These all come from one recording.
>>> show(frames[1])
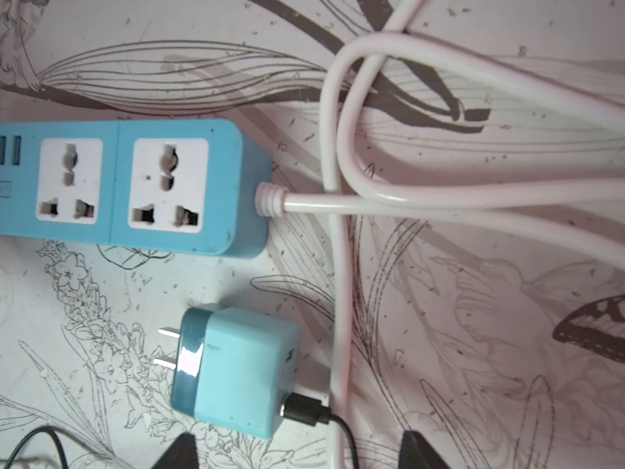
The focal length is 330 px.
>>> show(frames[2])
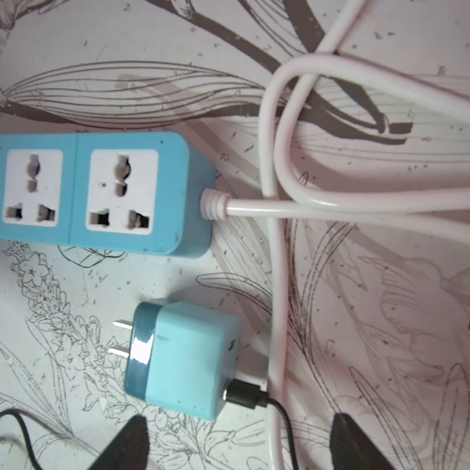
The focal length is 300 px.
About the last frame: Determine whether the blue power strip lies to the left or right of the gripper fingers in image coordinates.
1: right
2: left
2

